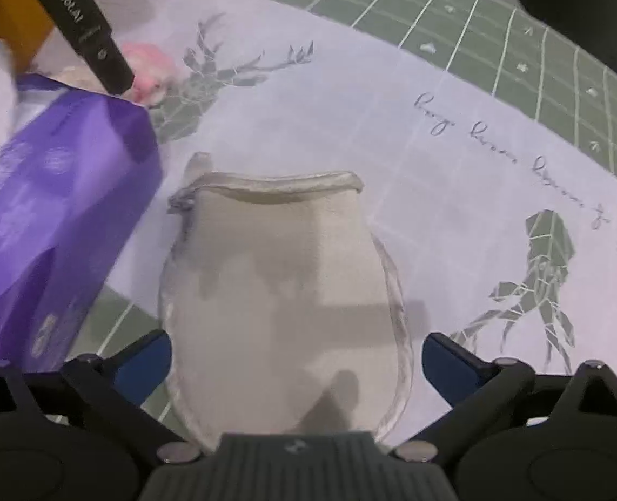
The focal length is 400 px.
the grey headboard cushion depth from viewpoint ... Not visible
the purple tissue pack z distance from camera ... 133 mm
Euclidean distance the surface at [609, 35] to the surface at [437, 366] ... 555 mm
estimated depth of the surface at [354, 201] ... 237 mm
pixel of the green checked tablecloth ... [467, 11]
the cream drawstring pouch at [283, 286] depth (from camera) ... 208 mm
